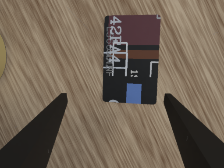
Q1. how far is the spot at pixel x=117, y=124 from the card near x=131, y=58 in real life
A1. ~6.8 cm

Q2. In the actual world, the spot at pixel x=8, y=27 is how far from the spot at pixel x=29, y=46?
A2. ~3.2 cm

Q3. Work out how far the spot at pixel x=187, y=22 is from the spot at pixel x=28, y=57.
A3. ~16.6 cm

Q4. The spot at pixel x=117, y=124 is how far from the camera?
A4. ~17.9 cm

